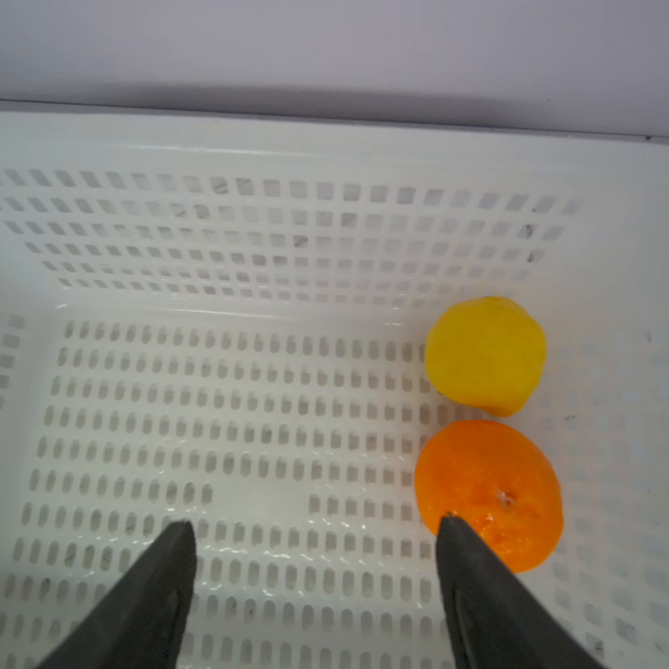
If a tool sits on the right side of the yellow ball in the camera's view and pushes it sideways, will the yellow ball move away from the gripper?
no
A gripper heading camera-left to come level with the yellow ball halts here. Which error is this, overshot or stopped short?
overshot
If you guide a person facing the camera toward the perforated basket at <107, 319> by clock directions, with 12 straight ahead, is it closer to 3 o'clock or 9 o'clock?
3 o'clock
